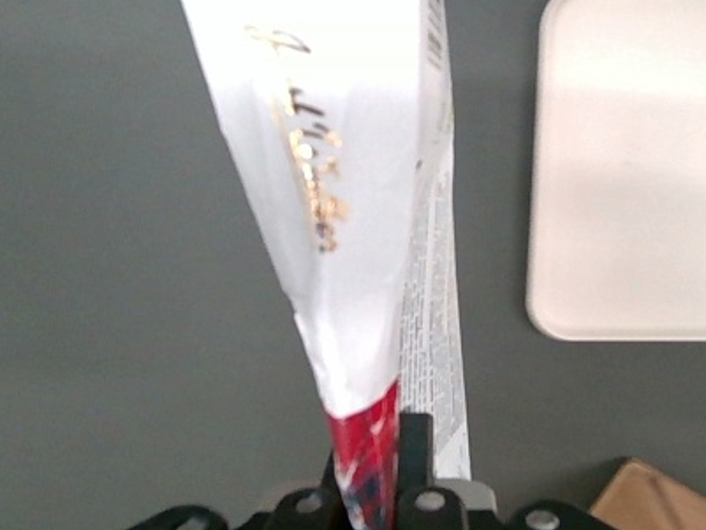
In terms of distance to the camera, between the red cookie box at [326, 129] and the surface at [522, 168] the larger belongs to the surface at [522, 168].
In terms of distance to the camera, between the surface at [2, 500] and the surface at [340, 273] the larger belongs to the surface at [2, 500].
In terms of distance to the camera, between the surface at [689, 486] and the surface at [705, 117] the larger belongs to the surface at [689, 486].
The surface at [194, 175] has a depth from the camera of 0.514 metres.
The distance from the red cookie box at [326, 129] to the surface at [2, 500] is 0.636 metres.
